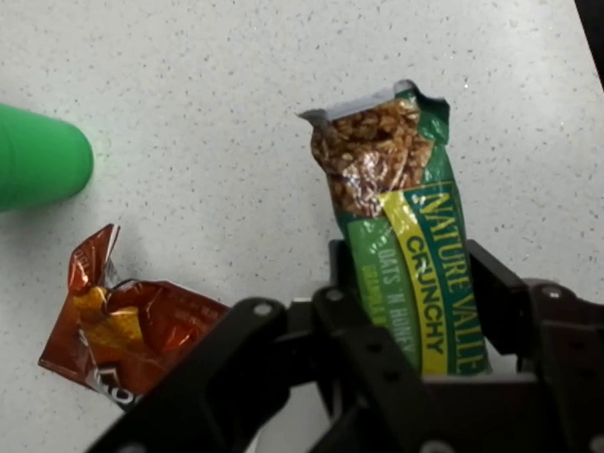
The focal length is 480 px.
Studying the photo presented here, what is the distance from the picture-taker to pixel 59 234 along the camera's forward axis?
0.373 meters

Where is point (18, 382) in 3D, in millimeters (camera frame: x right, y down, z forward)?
(-227, 125, 398)

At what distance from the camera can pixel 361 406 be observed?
8.6 cm

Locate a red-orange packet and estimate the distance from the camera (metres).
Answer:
(141, 336), 0.281 metres

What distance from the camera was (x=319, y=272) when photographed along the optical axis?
324mm

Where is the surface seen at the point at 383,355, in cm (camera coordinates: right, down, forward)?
(1.6, 2.5, 9.3)

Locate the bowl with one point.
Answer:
[293, 424]

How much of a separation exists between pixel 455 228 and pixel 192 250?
238 mm

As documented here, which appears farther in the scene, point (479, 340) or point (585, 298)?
point (585, 298)

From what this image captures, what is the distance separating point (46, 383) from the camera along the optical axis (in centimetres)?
39.2

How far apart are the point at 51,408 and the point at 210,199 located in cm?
21.9

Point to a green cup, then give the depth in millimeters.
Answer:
(15,157), 279 millimeters

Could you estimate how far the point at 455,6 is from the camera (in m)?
0.284

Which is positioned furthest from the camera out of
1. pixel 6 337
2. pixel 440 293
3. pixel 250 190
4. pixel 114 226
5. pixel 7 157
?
pixel 6 337

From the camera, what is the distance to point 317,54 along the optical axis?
0.308m

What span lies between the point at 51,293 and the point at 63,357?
5.1cm

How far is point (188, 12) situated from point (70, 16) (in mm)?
92

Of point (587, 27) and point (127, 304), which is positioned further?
point (587, 27)

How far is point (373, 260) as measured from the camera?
14.4 centimetres

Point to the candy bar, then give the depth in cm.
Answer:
[429,263], 14.2 cm

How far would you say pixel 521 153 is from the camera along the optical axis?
0.284 metres
